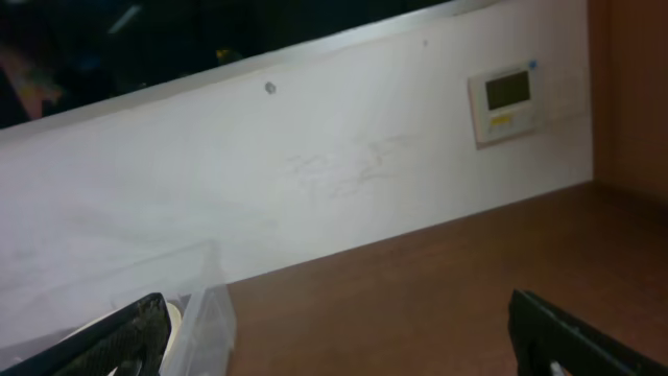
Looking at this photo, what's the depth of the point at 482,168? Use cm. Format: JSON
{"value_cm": 63.5}
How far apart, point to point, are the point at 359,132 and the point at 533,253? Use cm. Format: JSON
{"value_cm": 33.3}
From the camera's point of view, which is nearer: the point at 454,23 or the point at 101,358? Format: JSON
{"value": "point at 101,358"}
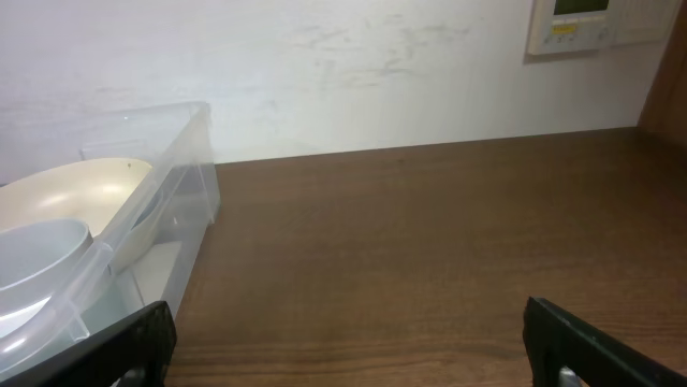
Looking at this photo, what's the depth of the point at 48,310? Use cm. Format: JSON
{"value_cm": 15.7}
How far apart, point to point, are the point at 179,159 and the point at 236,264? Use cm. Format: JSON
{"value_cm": 12.6}
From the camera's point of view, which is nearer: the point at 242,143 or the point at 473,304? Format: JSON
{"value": "point at 473,304"}
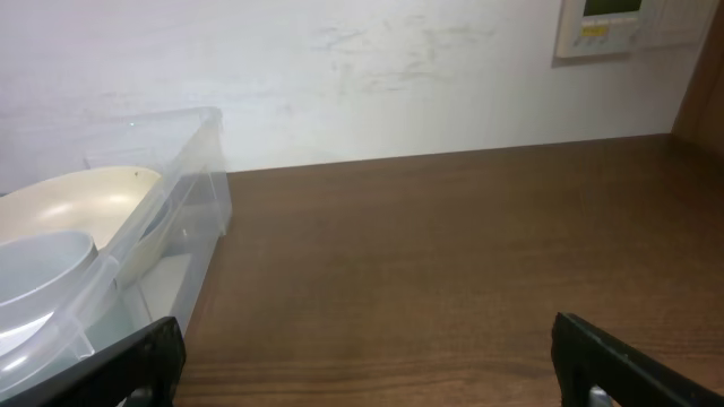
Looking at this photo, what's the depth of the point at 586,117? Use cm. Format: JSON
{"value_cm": 58.9}
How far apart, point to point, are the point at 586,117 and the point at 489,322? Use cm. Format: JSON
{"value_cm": 45.3}
